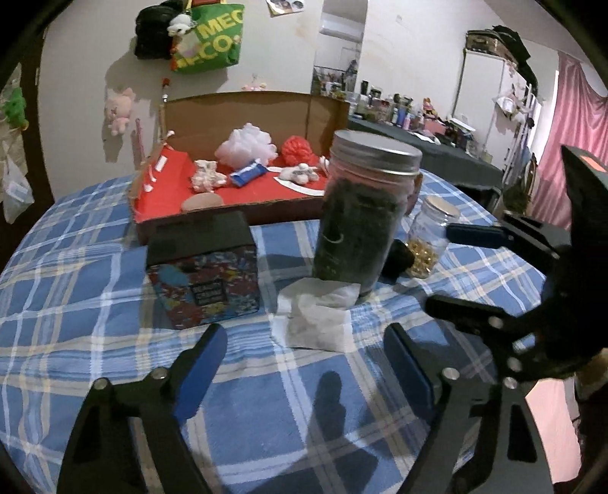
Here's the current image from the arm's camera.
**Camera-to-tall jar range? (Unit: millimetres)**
134 mm

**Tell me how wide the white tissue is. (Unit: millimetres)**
56 mm

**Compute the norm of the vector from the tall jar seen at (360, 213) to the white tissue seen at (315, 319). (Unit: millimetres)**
78 mm

